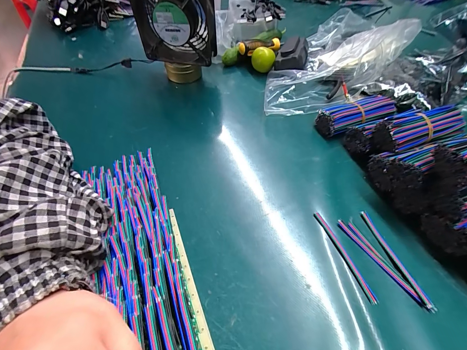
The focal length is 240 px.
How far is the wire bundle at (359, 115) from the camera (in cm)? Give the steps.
Opposite edges: (314, 127), (393, 99)
Actual size ≈ 11.7 cm
Size in the image = √((393 − 314)² + (127 − 99)²) = 84 px
Depth = focal length × actual size / size in the image = 240 × 11.7 / 84 = 33.4 cm
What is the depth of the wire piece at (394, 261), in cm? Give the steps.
Opposite edges: (360, 211), (433, 312)
Actual size ≈ 12.3 cm
Size in the image = √((433 − 360)² + (312 − 211)²) = 125 px
Depth = focal length × actual size / size in the image = 240 × 12.3 / 125 = 23.6 cm
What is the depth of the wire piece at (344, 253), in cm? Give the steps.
Opposite edges: (315, 212), (375, 304)
Actual size ≈ 11.1 cm
Size in the image = √((375 − 315)² + (304 − 212)²) = 110 px
Depth = focal length × actual size / size in the image = 240 × 11.1 / 110 = 24.2 cm
